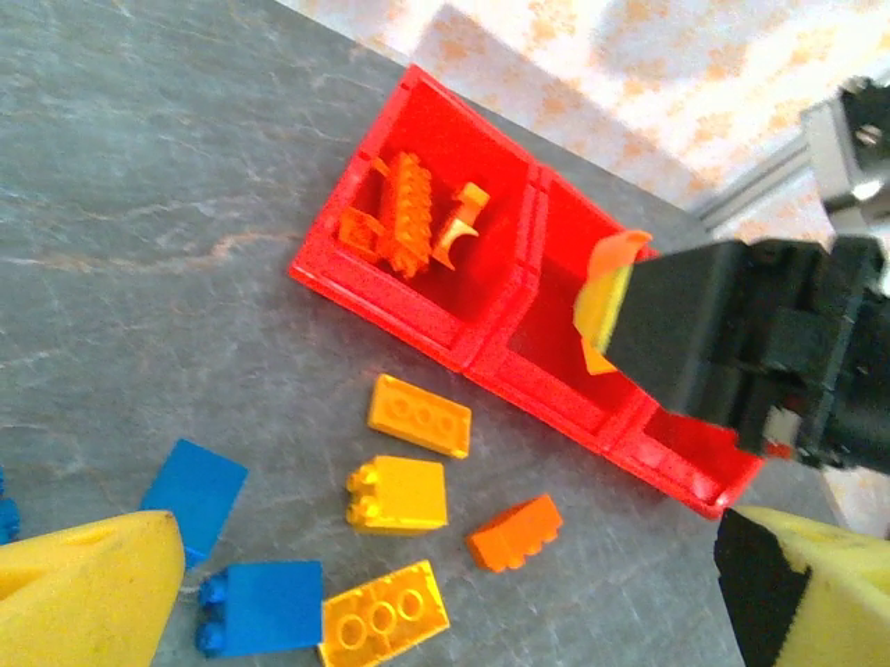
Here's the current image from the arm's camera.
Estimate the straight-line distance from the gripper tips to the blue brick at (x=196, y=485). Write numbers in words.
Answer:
sixteen centimetres
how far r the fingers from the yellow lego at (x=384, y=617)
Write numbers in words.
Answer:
eighteen centimetres
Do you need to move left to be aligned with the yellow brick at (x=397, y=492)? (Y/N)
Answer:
Y
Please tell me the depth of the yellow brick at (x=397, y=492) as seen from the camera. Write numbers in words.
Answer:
twenty-seven centimetres
